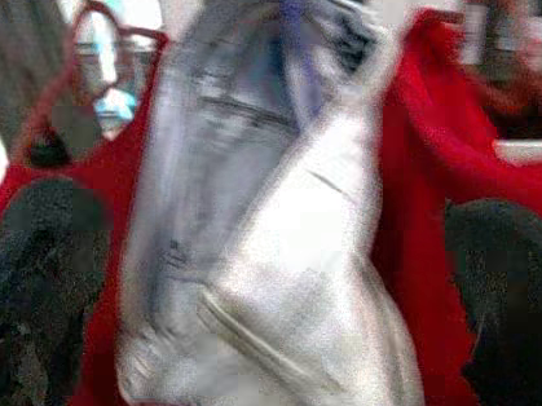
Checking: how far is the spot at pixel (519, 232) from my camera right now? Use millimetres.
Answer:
78 millimetres
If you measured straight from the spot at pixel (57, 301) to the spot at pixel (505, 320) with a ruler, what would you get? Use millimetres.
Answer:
67 millimetres
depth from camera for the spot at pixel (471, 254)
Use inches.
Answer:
3.5 inches
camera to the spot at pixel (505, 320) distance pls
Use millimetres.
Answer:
84 millimetres
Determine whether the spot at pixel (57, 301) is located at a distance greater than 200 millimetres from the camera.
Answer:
No
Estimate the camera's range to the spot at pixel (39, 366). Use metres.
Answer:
0.068 metres
